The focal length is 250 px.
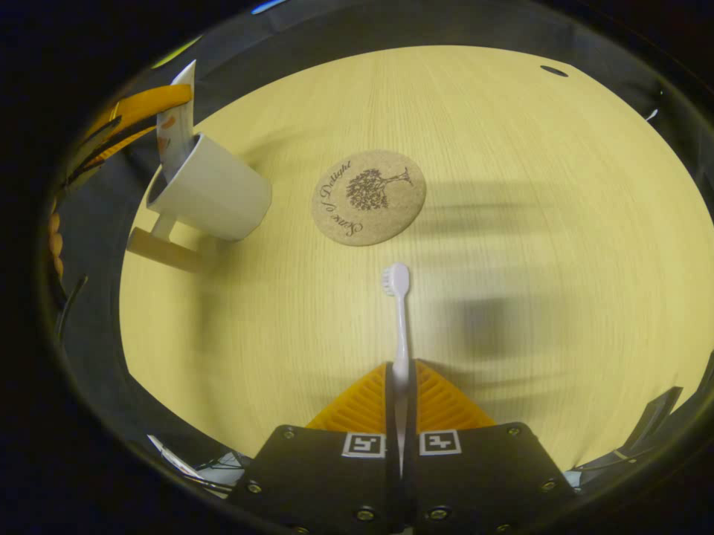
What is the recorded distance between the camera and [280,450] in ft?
0.191

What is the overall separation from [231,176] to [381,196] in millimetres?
132

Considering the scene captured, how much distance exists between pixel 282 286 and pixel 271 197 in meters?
0.111

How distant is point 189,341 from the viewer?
0.235 meters

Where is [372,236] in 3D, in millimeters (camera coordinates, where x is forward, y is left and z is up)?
(185, -12, 27)

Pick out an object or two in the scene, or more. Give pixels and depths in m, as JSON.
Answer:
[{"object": "tan cork coaster", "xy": [368, 196], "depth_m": 0.198}, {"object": "pale wood-grain desktop", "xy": [555, 222], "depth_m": 0.141}, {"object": "white mug", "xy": [213, 193], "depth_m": 0.167}, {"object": "white toothbrush", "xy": [399, 320], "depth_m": 0.155}]

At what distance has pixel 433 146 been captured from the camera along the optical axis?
0.194 metres

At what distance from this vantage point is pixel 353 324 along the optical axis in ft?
0.568

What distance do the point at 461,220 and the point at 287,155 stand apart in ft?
0.697

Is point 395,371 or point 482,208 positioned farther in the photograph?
point 482,208

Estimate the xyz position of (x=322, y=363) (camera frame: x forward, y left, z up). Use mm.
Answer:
(173, 28, -82)

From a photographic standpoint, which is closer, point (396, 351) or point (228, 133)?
point (396, 351)

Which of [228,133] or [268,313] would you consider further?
[228,133]

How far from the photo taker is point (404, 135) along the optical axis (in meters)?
0.209

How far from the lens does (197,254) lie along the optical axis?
0.253 m

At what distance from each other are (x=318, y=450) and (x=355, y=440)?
0.048ft

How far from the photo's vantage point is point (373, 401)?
0.101 metres

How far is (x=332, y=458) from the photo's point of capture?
0.056 m
